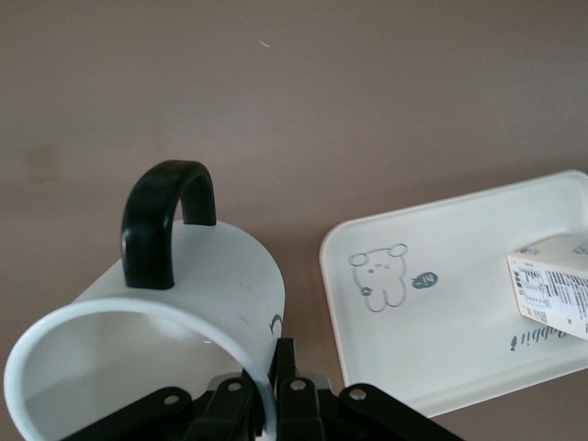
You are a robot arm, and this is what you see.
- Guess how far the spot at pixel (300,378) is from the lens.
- 4.7 inches
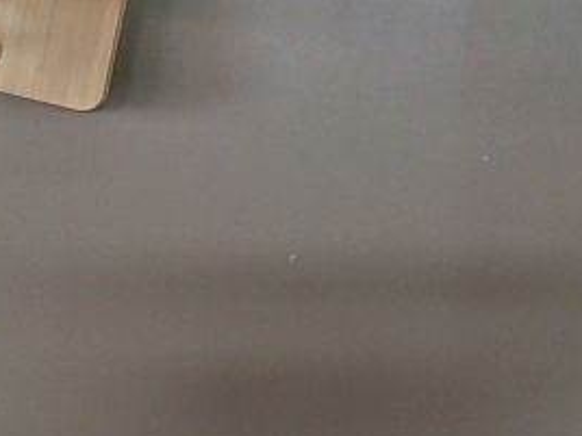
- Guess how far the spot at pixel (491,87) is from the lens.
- 21.7 inches
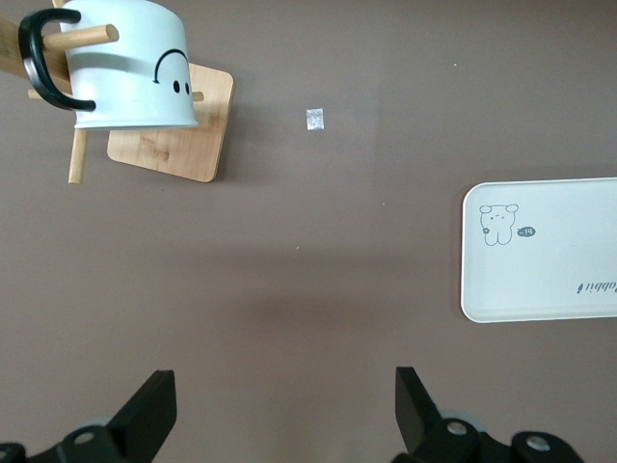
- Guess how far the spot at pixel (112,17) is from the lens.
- 9.2 inches
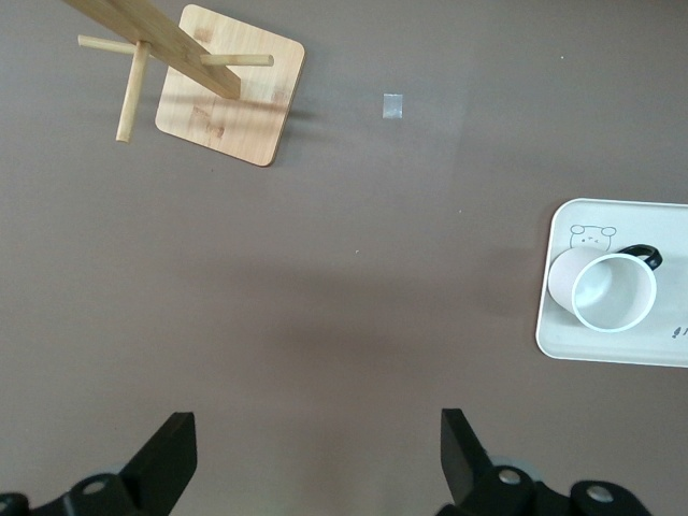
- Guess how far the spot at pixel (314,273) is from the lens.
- 22.6 inches
